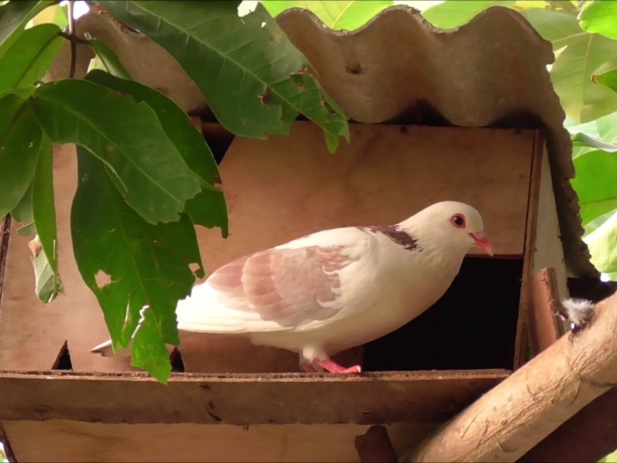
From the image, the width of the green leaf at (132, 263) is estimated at 7.9 centimeters.
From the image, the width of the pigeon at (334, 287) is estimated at 12.0 centimeters.
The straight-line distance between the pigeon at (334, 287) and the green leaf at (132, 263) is 22.0 centimeters.
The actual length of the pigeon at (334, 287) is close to 33.5 centimeters.
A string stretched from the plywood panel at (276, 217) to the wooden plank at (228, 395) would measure 22.6 centimeters.
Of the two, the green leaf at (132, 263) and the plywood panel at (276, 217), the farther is the plywood panel.
